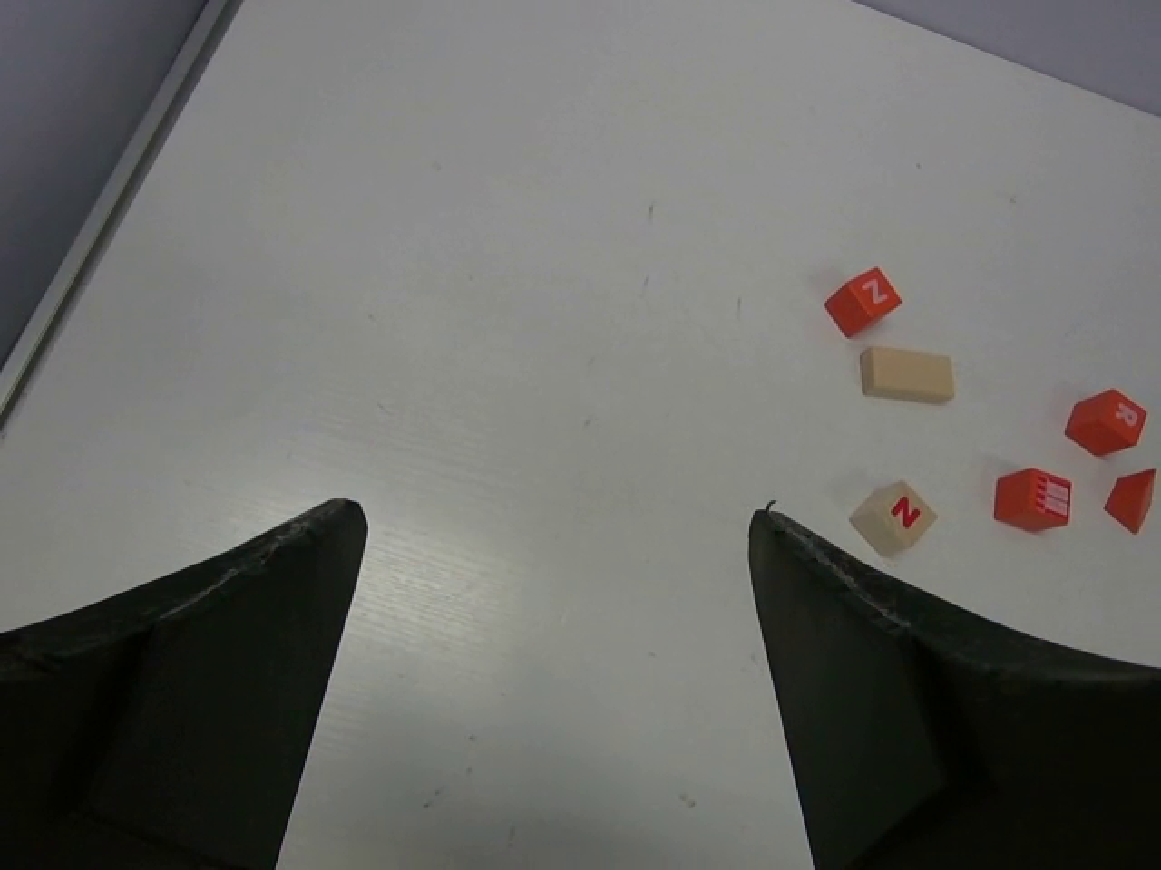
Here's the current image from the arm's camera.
To slip past the red cube @ <1034, 499> without contact, should the gripper travel along the right or left part of the frame?
Left

Sorting the red cube @ <1034, 499> and the small red block @ <864, 299> by pixel row counted from the top, largest first, which ends up first in the list: the small red block @ <864, 299> or the red cube @ <1034, 499>?
The red cube

One statement says the small red block @ <864, 299> is right of the image centre; another says it is left. Which should be rejected, the first or the second?
The second

